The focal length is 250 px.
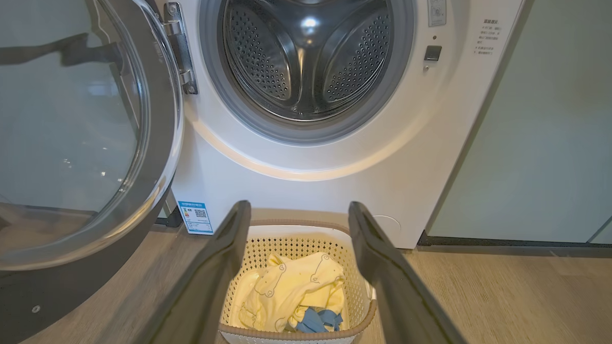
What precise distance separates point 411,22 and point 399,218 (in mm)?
390

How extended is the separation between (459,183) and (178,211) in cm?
65.3

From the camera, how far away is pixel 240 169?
20.43 inches

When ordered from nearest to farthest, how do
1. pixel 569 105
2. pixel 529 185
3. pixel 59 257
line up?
pixel 59 257 → pixel 569 105 → pixel 529 185

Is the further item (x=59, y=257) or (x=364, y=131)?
(x=364, y=131)

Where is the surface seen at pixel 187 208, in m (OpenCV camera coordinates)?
(-0.286, 0.091, 0.607)

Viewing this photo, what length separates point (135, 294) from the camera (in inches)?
22.21

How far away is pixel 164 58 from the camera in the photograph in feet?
0.87

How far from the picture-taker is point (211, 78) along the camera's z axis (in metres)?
0.42

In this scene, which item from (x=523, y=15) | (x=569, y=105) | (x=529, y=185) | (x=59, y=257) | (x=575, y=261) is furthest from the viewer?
(x=575, y=261)

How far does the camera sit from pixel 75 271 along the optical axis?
0.27m

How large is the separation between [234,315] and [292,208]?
0.25 metres

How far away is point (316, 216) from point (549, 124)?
0.46 meters

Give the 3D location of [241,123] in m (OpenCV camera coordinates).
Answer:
(-0.122, -0.090, 0.476)

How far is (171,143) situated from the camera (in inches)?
11.96

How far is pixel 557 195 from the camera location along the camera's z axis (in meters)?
0.51

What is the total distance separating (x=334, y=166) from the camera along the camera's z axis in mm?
518

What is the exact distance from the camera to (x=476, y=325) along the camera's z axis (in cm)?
52.0

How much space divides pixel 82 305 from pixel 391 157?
745 millimetres

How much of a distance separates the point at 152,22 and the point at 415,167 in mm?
459

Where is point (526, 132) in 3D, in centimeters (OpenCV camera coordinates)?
(38.0, -6.9, 43.2)

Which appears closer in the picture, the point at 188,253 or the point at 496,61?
the point at 496,61

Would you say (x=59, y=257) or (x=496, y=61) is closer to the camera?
(x=59, y=257)
